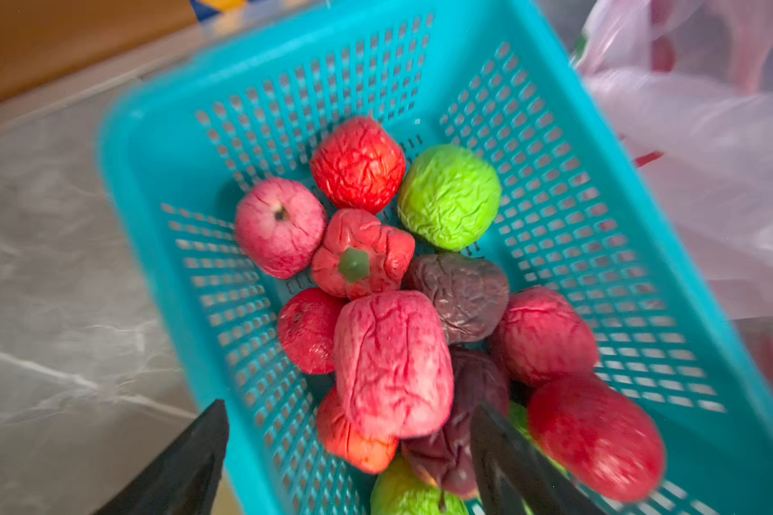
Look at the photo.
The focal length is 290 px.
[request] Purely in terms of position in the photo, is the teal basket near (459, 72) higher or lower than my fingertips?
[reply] higher
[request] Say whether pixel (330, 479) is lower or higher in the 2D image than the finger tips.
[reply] lower
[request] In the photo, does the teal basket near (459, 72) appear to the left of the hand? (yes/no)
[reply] no
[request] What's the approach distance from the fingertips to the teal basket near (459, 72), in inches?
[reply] 8.0 inches
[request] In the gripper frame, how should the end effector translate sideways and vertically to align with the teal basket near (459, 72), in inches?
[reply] right 3.4 inches, up 4.1 inches
